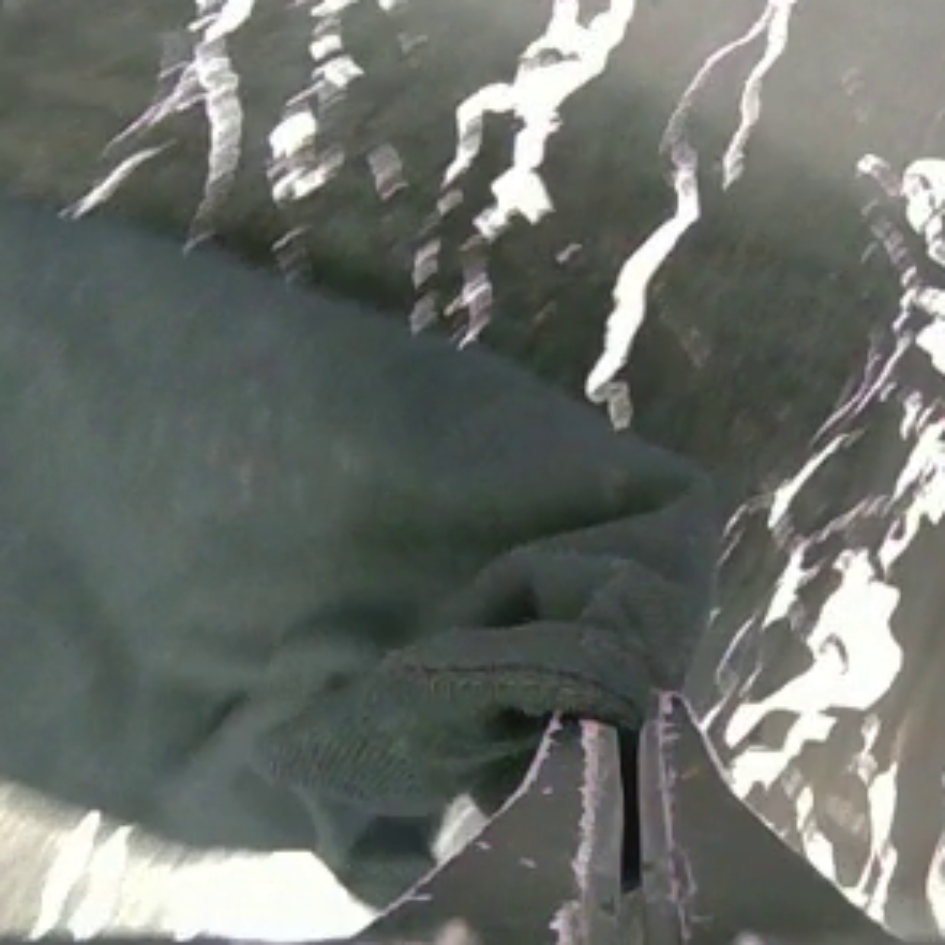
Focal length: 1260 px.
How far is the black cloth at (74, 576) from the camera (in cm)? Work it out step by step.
Real size ≈ 12.9 cm
Opposite edges: (7, 773), (186, 253)
Apparent size = √((186 − 7)² + (773 − 253)²) = 550 px
Depth = focal length × real size ÷ apparent size = 1260 × 12.9 ÷ 550 = 29.6 cm
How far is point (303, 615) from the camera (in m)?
0.276
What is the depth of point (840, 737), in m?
0.348
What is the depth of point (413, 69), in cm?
31.0
